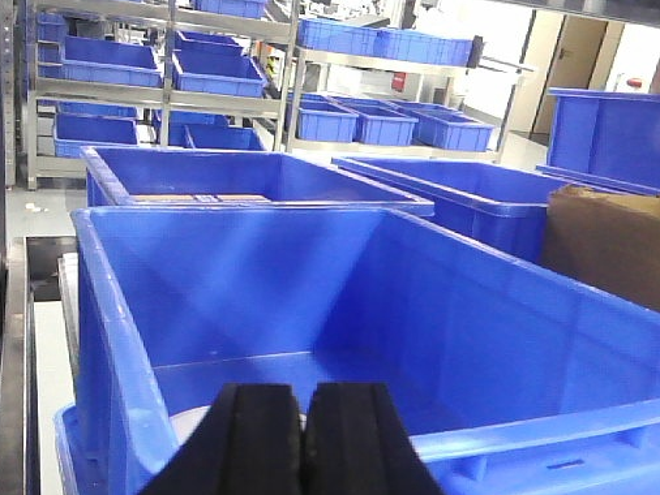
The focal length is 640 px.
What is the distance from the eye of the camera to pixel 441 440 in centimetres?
24.2

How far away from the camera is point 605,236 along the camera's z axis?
70.1cm

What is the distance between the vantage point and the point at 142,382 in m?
0.263

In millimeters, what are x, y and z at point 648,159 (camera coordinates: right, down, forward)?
(550, -153, 1159)

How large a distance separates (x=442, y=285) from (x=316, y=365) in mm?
160

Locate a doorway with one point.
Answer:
(574,56)

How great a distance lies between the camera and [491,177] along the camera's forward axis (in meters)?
1.218

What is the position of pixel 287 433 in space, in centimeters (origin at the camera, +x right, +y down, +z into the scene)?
(-0.7, 2.9, 10.0)

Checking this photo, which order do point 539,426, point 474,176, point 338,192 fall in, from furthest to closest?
1. point 474,176
2. point 338,192
3. point 539,426

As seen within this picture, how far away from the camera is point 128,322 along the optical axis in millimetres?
323

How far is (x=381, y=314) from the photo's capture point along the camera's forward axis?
2.201 feet

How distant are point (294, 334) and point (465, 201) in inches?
11.74

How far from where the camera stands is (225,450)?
94 millimetres

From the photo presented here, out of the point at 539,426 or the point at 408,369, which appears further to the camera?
the point at 408,369

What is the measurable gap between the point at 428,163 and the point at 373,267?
1.886 ft

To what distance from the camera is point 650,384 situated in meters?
0.402

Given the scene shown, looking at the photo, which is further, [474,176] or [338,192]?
[474,176]

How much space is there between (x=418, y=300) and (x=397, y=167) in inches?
22.94
